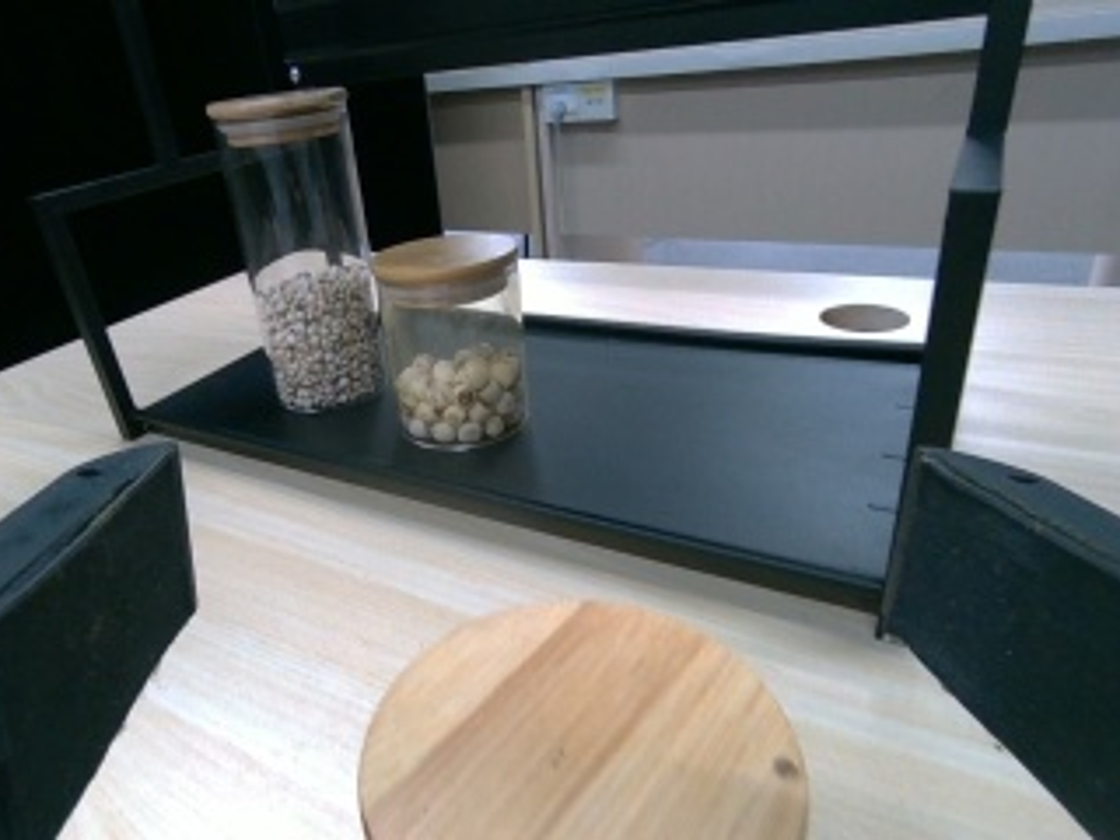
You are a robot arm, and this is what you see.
Q1. If the rule is 'grab the wooden lid unless it is closer to the camera than the short jar at (453, 351)', should the wooden lid be grabbed?
A1. No

Q2. Turn this photo 90° to the right: does the wooden lid end up above or below the tall jar at (309, 264)?
A2. Below

Q3. If a box is put right beside the wooden lid on its left-hand side in the picture, is it horizontally closer to the tall jar at (309, 264) than the wooden lid is?
A3. Yes

Q4. Does `assert z(the wooden lid) <= z(the tall jar at (309, 264))` pass, with z the distance along the camera's optical axis?
A4. Yes

